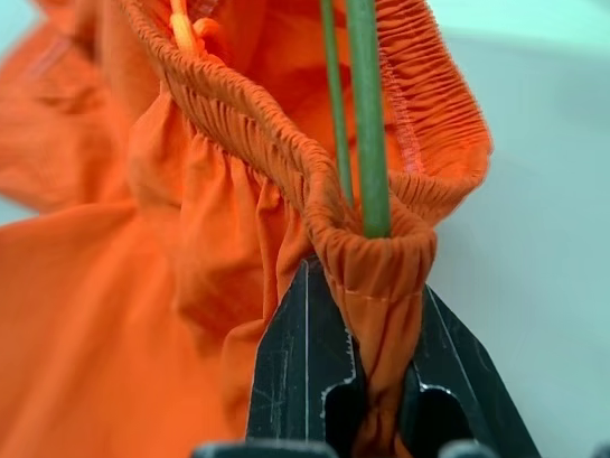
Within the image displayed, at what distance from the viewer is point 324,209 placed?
0.224ft

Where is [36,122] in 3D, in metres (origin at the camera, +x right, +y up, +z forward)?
(-0.159, 0.063, 0.266)

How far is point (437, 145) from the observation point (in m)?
0.183

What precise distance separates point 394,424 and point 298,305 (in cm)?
2.3

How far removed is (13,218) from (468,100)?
0.235m

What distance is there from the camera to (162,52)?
11.3 cm

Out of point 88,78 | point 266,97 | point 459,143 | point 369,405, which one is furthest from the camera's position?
point 88,78

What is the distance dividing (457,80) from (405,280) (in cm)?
14.8

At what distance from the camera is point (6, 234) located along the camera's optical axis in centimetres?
22.6

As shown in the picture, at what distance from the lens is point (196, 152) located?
12.9cm

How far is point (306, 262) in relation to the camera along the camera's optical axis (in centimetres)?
7.8

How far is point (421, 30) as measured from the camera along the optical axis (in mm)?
179

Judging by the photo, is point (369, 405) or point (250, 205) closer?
point (369, 405)

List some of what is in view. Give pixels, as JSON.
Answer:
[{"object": "wire hanger", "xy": [360, 105]}]

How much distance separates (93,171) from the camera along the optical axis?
24.9cm

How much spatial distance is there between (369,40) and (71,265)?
0.209 meters

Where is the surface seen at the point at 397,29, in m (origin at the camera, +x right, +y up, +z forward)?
(0.038, 0.081, 0.178)

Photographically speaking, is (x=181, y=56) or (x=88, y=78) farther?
(x=88, y=78)
